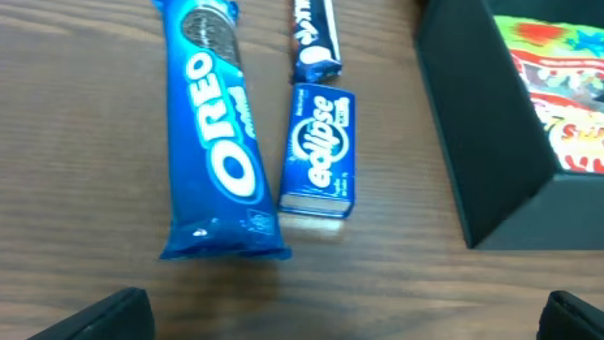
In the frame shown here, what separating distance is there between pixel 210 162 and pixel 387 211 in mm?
104

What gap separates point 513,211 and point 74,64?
0.871ft

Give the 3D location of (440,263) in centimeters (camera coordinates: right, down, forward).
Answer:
(7.6, 5.2, 22.7)

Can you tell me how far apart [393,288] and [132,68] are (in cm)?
20.6

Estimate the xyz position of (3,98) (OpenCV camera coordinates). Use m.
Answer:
(-0.164, -0.040, 0.249)

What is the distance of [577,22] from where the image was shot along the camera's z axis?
31.2 centimetres

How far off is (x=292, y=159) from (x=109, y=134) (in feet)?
0.341

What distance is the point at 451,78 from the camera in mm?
269

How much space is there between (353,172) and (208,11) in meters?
0.127

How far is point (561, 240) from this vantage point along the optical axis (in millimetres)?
226

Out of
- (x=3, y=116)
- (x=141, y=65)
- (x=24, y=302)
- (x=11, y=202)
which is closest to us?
(x=24, y=302)

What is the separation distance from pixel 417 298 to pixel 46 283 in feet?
0.568

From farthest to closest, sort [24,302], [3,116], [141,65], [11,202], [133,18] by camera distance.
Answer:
[133,18]
[141,65]
[3,116]
[11,202]
[24,302]

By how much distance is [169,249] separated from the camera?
181mm

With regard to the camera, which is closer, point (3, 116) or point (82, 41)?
point (3, 116)

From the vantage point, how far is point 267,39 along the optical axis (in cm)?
30.8

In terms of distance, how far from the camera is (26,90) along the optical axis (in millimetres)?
254

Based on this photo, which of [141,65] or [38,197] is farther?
[141,65]

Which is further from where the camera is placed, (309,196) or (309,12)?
(309,12)

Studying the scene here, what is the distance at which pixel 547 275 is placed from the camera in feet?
0.757

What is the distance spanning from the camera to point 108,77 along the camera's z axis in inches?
10.53

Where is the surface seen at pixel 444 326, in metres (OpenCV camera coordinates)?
(0.072, 0.079, 0.208)

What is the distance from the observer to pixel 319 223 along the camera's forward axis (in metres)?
0.231
